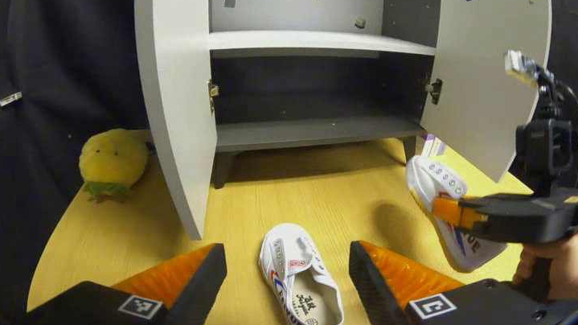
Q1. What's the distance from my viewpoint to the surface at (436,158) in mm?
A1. Approximately 635 mm.

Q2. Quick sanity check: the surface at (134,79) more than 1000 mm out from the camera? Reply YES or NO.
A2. NO

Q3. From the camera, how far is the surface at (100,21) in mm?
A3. 492 mm, roughly.

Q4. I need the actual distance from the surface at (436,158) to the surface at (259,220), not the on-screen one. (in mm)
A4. The distance is about 510 mm.

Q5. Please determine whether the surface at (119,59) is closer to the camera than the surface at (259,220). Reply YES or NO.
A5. NO

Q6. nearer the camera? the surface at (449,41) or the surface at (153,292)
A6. I'd say the surface at (153,292).

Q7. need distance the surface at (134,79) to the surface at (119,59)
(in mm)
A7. Best guess: 88 mm.

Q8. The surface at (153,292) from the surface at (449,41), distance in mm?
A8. Around 578 mm.

